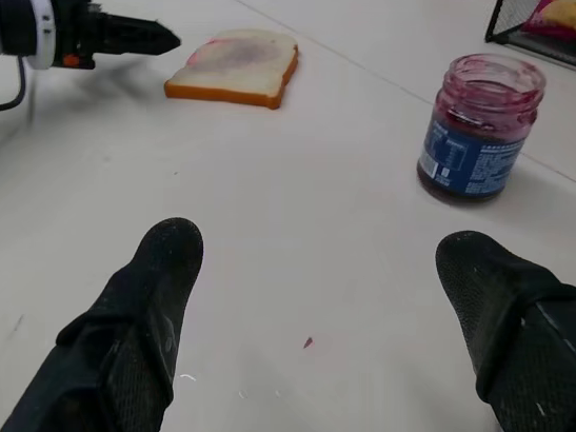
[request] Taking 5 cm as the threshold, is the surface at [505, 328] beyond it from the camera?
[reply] yes
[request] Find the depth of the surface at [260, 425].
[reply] It's 17.8 cm away.
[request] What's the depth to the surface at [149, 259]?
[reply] Estimated at 8.3 cm.
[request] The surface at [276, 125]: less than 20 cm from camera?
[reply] no
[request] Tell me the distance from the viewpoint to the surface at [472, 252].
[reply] It's 9.2 cm away.
